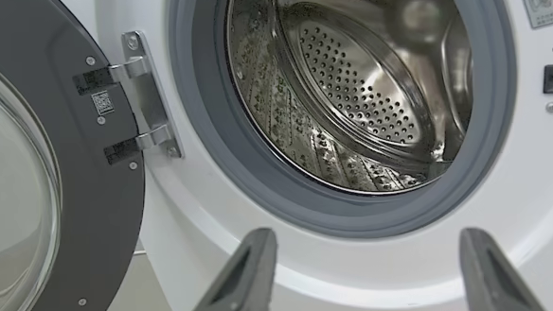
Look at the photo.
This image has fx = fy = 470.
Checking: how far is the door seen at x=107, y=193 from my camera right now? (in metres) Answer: approx. 0.522 metres
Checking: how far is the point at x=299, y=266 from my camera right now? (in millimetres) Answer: approx. 562 millimetres
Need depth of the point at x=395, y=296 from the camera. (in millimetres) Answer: approx. 498 millimetres
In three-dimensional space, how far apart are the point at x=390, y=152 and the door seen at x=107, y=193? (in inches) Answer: approx. 19.6 inches
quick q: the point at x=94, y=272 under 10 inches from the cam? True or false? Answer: false
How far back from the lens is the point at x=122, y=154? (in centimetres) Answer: approx. 53.5 centimetres
